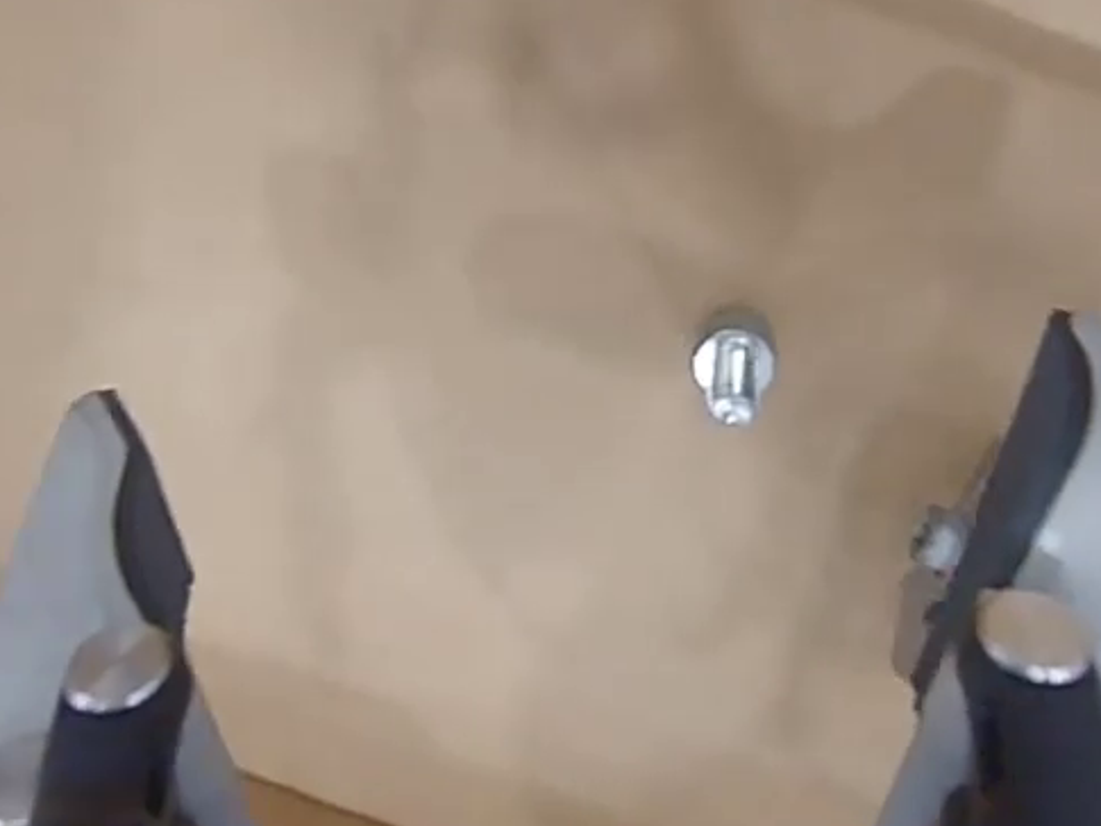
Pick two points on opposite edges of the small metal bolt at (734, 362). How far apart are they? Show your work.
Actual size ~ 1.8 cm
Edge pixels: (734, 309), (734, 425)
Size in pixels = 425 - 309 = 116 px
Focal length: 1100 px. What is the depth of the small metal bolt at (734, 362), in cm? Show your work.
Distance from the camera = focal length * actual size / size in pixels = 1100 * 1.8 / 116 = 17.1 cm
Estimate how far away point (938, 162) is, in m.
0.153
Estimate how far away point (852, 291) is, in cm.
16.5
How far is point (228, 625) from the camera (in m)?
0.221
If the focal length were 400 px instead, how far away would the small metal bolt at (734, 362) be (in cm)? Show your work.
Distance from the camera = focal length * actual size / size in pixels = 400 * 1.8 / 116 = 6.2 cm
